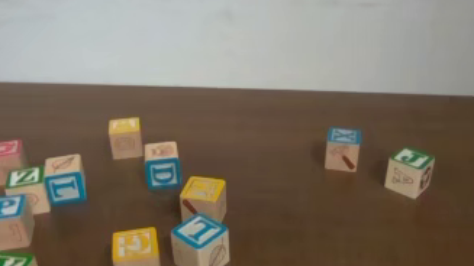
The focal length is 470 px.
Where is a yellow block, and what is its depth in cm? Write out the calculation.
Location: (135, 242)
Opposite edges: (112, 247), (155, 242)
Apparent span = sqrt((155 - 112)^2 + (247 - 242)^2) = 43 px
Actual span: about 3.0 cm
Distance = focal length * actual span / apparent span = 470 * 3.0 / 43 = 32.8 cm
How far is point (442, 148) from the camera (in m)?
0.508
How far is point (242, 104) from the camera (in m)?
0.614
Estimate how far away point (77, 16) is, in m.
0.634
